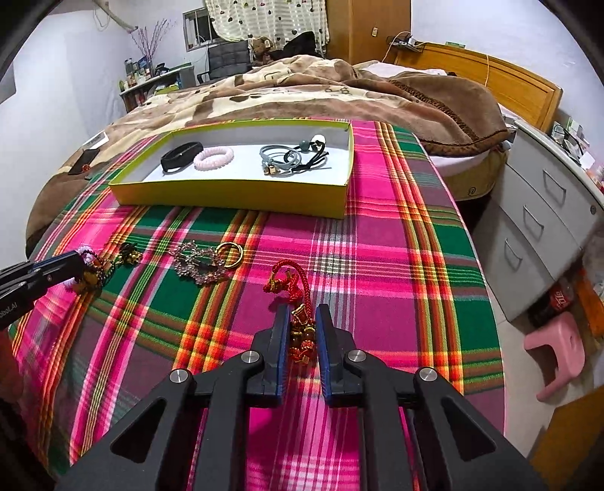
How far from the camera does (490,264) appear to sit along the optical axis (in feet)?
2.177

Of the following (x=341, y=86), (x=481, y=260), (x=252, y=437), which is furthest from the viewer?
(x=341, y=86)

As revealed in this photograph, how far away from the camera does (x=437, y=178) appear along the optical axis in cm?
23.0

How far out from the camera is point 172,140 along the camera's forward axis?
0.995ft

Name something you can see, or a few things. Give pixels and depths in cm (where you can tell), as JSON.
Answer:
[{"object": "gold ring", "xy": [230, 254]}, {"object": "yellow-green box", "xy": [234, 195], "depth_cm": 18.8}, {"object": "silver chain", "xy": [196, 263]}, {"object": "red cord charm", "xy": [298, 302]}, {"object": "pink stool", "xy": [559, 355]}]

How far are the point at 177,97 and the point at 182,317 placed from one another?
153.1cm

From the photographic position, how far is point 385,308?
0.443ft

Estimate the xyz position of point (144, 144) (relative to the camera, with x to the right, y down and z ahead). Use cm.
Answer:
(-33.6, -23.3, 37.7)

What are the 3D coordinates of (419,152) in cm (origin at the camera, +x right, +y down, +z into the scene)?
(16.9, -14.4, 27.7)

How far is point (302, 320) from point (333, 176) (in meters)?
0.161

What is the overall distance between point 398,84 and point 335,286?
0.988 meters

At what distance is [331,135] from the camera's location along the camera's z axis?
0.268 metres

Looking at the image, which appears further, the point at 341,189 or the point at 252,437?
the point at 341,189

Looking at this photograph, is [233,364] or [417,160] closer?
[233,364]

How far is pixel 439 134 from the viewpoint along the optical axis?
507 millimetres

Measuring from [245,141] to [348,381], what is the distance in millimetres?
317

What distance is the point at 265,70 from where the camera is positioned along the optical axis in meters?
1.069

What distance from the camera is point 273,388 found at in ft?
0.204
